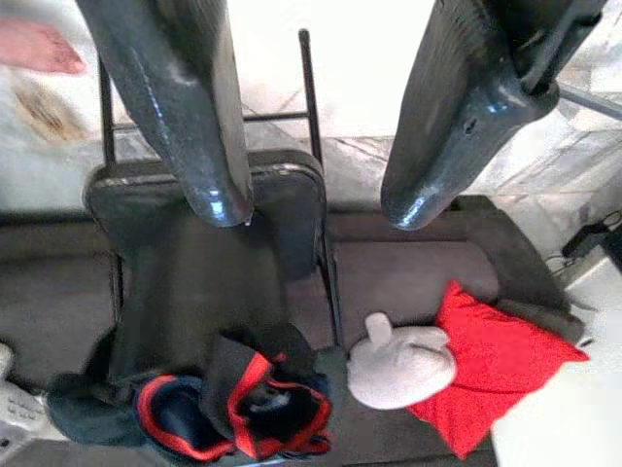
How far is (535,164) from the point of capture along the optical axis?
1309mm

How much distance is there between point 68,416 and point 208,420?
18.4cm

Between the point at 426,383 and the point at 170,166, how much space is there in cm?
105.9

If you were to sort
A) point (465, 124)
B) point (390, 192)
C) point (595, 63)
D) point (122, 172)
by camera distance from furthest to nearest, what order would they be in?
point (595, 63) → point (122, 172) → point (390, 192) → point (465, 124)

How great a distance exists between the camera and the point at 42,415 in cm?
102.3

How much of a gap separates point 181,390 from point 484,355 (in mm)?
844

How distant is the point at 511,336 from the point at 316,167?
68.8 centimetres

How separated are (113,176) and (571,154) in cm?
137.9

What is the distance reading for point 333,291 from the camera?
0.799 metres

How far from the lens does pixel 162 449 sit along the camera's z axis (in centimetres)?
41.3

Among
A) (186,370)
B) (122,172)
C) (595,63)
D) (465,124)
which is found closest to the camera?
(465,124)

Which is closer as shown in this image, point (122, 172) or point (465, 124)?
point (465, 124)

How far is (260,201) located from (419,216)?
58.3 cm

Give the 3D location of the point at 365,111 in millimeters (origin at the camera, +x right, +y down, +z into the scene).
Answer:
(144, -332, 1028)

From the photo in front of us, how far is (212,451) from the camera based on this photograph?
0.416 metres

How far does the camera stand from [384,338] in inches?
39.44

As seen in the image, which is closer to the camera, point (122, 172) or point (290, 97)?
point (122, 172)

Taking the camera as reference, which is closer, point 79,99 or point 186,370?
point 186,370

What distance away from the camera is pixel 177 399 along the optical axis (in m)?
0.429

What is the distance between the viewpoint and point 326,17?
2.720 feet

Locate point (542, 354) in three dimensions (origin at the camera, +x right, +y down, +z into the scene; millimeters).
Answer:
(568, 286, 950)

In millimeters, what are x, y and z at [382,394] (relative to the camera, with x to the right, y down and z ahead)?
(191, 418, 1040)

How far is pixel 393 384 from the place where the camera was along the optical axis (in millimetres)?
1011
